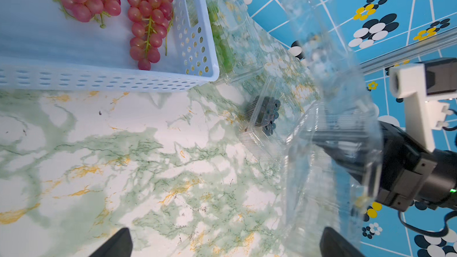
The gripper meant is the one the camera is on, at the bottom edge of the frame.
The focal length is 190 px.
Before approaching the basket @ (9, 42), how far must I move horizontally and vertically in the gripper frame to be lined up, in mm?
left by 225 mm and up by 72 mm
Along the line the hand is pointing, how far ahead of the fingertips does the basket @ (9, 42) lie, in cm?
15.7 cm
